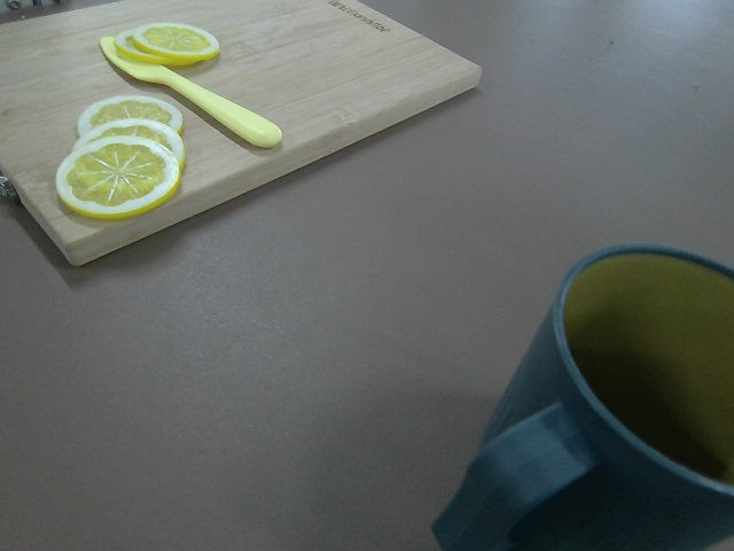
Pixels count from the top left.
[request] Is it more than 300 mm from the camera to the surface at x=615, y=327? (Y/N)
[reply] N
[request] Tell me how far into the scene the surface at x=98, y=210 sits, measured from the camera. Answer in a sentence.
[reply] The estimated depth of the surface at x=98, y=210 from the camera is 256 mm.
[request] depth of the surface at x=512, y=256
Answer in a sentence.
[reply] From the viewpoint of this photo, the surface at x=512, y=256 is 303 mm away.
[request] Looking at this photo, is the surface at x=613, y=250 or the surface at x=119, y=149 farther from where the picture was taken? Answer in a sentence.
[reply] When the surface at x=613, y=250 and the surface at x=119, y=149 are compared by camera distance, the farther is the surface at x=119, y=149.
